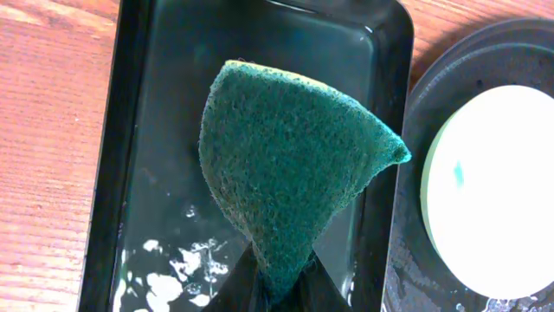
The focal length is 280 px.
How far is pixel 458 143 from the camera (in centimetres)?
24.6

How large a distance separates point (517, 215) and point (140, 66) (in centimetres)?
34.9

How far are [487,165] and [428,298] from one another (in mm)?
133

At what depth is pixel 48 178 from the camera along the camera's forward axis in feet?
0.601

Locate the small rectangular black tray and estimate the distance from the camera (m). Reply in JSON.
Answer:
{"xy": [122, 130], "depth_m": 0.176}

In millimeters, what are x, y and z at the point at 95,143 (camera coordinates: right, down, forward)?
(-125, -9, 189)

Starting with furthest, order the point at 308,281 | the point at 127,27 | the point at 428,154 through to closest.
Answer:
the point at 428,154, the point at 127,27, the point at 308,281

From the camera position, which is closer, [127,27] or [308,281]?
[308,281]

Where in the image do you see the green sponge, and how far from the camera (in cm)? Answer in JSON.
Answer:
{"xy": [294, 173], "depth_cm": 7.1}

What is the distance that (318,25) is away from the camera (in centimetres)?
22.5

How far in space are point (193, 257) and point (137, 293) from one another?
4.3cm

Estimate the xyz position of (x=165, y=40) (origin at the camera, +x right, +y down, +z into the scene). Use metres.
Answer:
(-0.080, -0.082, 0.197)

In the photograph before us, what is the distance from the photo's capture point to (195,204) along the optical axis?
202mm

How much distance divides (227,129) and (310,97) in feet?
0.075

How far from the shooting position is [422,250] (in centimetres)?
24.7

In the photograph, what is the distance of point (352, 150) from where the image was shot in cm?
7.4

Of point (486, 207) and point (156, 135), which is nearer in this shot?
point (156, 135)

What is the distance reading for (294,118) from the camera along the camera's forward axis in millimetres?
71

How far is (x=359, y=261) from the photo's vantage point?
0.222 meters
